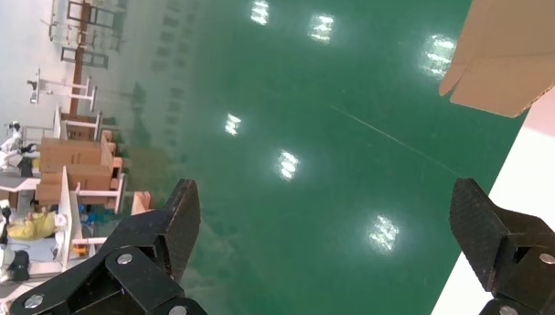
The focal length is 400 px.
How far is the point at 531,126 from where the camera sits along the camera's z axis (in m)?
0.285

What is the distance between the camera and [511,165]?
294mm

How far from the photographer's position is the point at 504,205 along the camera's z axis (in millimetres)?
297

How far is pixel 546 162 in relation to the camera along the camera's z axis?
0.274 meters

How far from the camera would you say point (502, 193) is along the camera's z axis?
29.9cm
